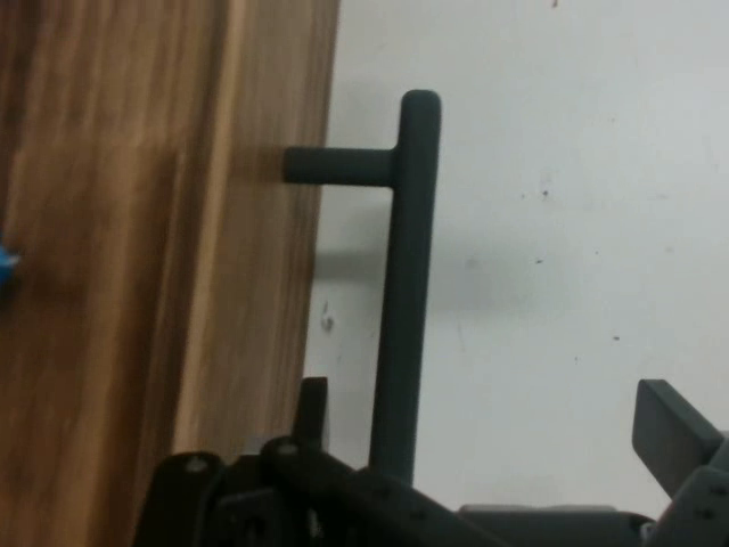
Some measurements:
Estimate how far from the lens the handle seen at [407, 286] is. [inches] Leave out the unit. 8.9
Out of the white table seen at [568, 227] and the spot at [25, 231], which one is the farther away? white table seen at [568, 227]
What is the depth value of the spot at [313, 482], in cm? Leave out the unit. 11.8
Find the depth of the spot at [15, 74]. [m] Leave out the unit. 0.190
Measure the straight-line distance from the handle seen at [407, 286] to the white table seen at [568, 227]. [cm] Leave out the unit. 10.6
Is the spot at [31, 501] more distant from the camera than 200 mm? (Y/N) N
